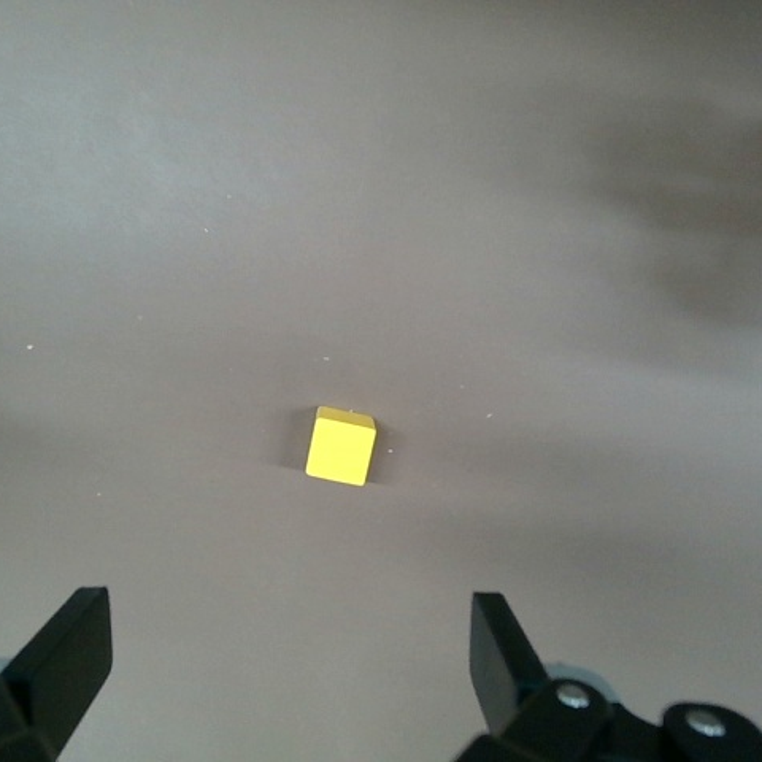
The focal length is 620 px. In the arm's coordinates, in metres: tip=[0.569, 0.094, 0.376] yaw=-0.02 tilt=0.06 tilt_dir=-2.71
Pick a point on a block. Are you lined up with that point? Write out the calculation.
Block: at (342, 445)
Where the gripper would land: (344, 389)
Offset right in the image ~ -0.001 m
Offset up in the image ~ -0.039 m
Image right, in the arm's axes = (cos(yaw), sin(yaw)) = (cos(-0.02), sin(-0.02)) = (1.000, -0.020)
Image up, in the arm's axes = (-sin(yaw), cos(yaw)) = (0.020, 1.000)
Move = offset right * image right + offset up * image up = -0.001 * (1.000, -0.020) + (-0.039) * (0.020, 1.000) = (-0.002, -0.039) m
New position = tip + move = (0.569, 0.094) + (-0.002, -0.039) = (0.567, 0.055) m
Distance to move = sqrt((-0.002)**2 + (-0.039)**2) = 0.039 m
Lined up (within 0.02 m)? 0.039 >= 0.02, so no
